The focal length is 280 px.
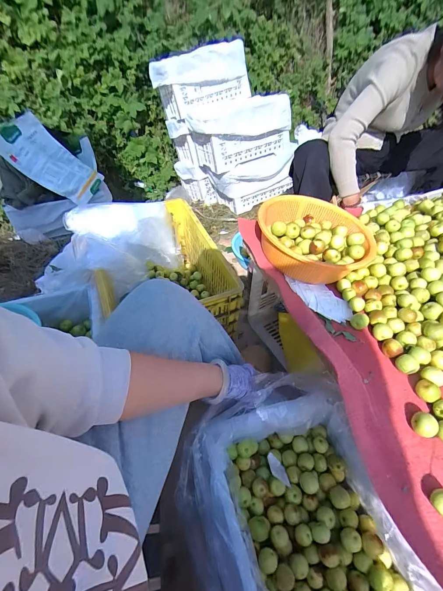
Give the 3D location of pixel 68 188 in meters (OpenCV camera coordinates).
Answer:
(-0.659, -0.462, 1.223)

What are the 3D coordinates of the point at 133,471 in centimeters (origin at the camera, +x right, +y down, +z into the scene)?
(-11.8, 23.7, 38.3)

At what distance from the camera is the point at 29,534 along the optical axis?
17.8cm

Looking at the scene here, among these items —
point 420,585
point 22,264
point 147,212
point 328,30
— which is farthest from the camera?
point 328,30

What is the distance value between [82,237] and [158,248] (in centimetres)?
26.9

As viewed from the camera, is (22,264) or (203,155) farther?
(203,155)

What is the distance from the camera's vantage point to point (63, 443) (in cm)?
21.6

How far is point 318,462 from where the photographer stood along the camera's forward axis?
0.59m

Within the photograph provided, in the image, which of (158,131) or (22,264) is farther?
(158,131)

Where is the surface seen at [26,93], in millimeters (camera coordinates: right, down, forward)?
(-938, -972, 1365)

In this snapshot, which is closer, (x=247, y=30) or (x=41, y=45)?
(x=41, y=45)

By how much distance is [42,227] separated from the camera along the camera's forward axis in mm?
1284

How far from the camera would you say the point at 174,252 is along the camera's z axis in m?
1.15

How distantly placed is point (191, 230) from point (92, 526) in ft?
3.08

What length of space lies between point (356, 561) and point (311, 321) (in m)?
0.42

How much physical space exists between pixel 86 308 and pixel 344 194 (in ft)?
3.09

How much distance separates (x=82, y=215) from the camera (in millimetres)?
925

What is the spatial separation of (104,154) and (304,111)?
1.50 meters

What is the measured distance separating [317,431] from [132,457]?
0.41 metres

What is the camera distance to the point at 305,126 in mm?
2125

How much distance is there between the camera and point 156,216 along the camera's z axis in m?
1.03

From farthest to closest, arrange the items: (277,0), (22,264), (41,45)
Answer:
(277,0)
(41,45)
(22,264)

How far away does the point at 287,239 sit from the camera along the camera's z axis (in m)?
0.66
